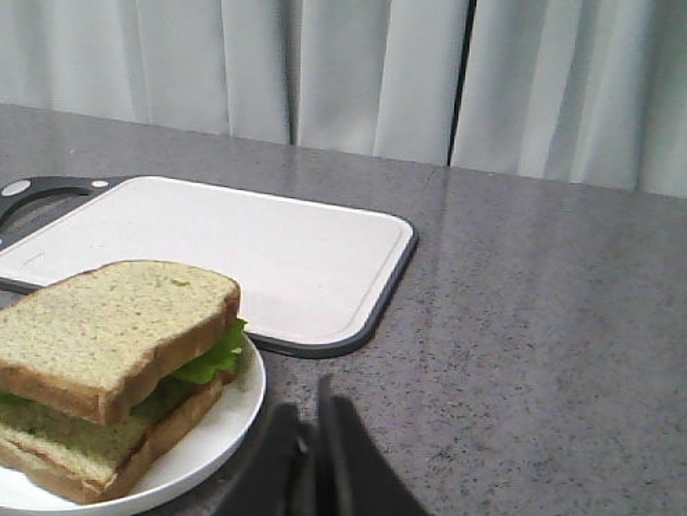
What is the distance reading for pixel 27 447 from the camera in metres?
0.327

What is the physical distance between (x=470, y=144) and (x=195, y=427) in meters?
0.530

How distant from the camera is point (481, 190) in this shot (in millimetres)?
744

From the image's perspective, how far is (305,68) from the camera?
0.803m

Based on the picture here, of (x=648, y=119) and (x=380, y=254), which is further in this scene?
(x=648, y=119)

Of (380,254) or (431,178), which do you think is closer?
(380,254)

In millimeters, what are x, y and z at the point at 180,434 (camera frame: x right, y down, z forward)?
(-87, 94, 358)

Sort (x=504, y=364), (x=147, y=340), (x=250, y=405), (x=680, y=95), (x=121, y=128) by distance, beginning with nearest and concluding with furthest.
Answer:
(x=147, y=340), (x=250, y=405), (x=504, y=364), (x=680, y=95), (x=121, y=128)

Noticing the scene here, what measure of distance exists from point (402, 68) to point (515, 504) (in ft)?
1.796

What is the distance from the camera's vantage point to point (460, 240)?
0.624 metres

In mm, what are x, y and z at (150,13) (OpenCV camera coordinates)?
(-235, -298, 826)

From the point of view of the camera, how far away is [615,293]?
0.552 meters

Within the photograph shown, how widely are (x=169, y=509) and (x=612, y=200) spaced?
0.578 m

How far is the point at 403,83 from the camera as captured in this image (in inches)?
30.89

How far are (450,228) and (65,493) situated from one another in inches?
16.86

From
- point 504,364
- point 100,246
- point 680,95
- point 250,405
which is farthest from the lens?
point 680,95

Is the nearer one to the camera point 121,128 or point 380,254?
point 380,254

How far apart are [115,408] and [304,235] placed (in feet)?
1.063

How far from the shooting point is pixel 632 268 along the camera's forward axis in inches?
23.42

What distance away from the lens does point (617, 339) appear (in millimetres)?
490

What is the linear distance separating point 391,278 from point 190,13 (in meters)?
0.473

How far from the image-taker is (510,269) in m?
0.578

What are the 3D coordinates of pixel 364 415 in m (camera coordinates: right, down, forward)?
(0.012, 0.091, 0.397)
